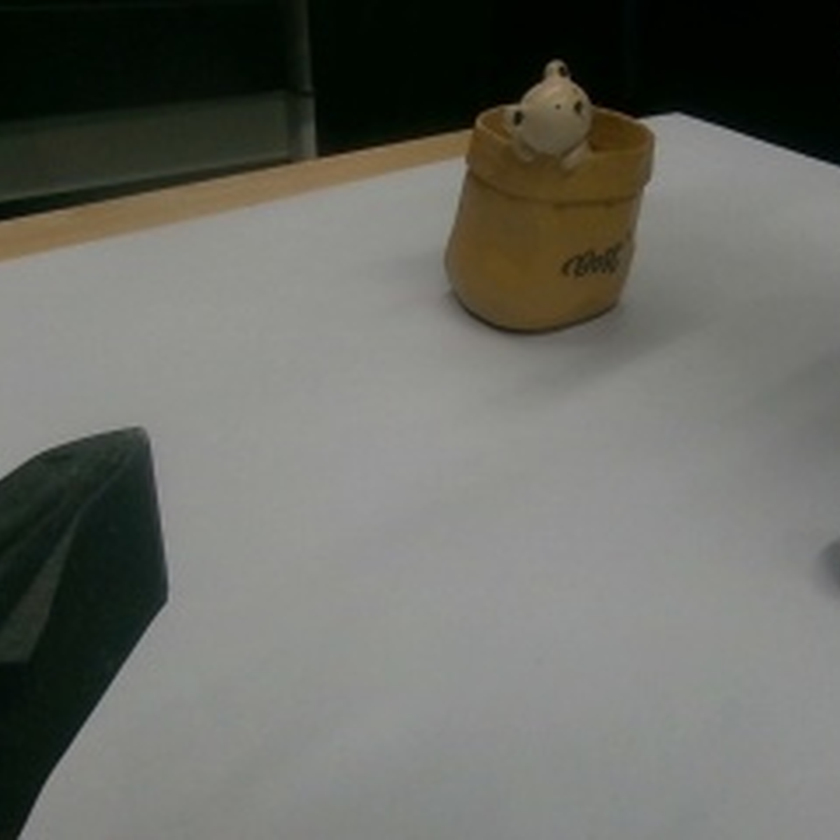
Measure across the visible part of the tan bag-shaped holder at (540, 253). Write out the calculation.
Physical span ≈ 7.2 cm
Opposite edges: (464, 199), (632, 235)
Span in the image = √((632 - 464)² + (235 - 199)²) = 172 px
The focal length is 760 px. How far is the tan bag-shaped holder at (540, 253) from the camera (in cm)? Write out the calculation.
Distance from the camera = focal length · physical span / span in the image = 760 · 7.2 / 172 = 31.8 cm
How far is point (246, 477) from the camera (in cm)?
24.8
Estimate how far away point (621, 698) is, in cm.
19.2
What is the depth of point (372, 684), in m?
0.190
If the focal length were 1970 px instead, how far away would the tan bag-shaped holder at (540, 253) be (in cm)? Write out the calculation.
Distance from the camera = focal length · physical span / span in the image = 1970 · 7.2 / 172 = 82.5 cm
